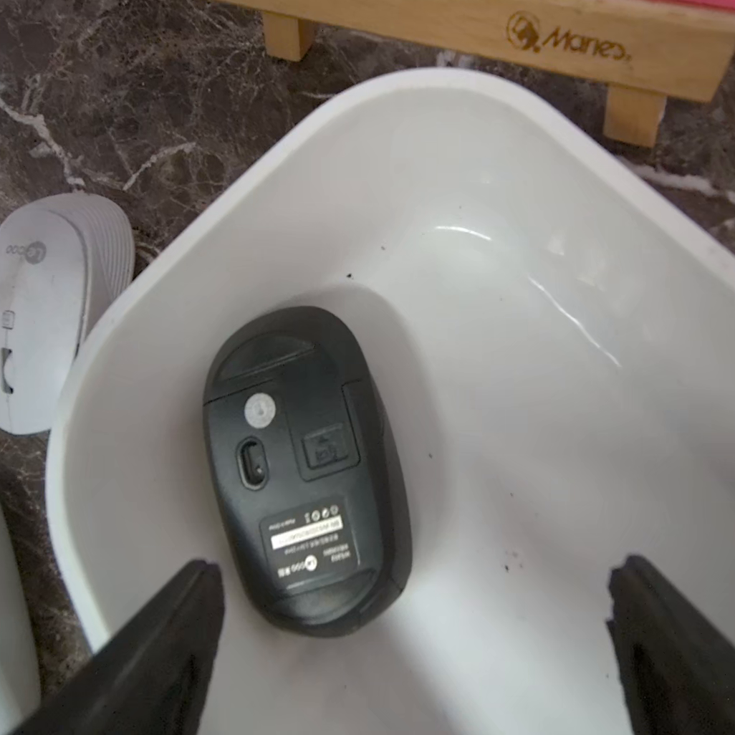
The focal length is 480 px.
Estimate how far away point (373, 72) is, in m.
0.22
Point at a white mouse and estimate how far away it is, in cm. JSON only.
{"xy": [57, 268], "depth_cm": 19.4}
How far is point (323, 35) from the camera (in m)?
0.23
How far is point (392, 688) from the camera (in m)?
0.16
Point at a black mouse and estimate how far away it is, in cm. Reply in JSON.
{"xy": [296, 427], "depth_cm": 15.3}
